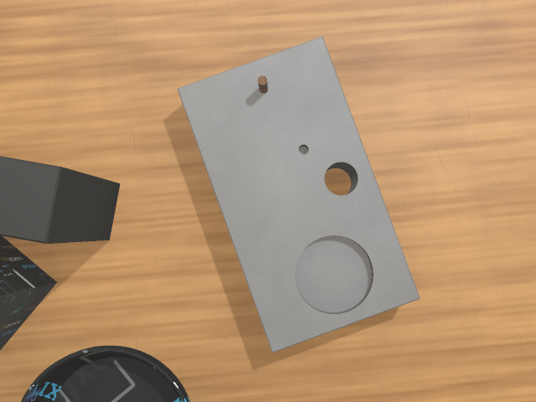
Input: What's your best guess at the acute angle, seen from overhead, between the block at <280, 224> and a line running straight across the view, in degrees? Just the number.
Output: 70
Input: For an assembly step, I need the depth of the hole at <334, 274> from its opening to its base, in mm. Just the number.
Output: 7
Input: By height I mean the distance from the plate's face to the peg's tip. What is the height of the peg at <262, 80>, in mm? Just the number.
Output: 19
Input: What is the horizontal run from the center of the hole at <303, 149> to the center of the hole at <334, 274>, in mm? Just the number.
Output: 63
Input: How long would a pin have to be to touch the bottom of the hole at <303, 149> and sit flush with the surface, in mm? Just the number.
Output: 7
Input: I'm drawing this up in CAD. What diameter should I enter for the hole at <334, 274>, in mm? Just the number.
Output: 39
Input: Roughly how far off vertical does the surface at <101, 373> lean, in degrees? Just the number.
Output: 90
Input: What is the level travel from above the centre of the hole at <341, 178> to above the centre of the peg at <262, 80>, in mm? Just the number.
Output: 59
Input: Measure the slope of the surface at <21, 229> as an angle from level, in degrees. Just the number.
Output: 0
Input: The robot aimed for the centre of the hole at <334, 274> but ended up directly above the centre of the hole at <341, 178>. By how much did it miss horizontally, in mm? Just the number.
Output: 47
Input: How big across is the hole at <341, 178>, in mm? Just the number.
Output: 17
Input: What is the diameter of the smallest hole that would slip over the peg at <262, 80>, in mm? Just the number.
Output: 4
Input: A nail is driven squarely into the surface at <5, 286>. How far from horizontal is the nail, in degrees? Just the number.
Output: 0
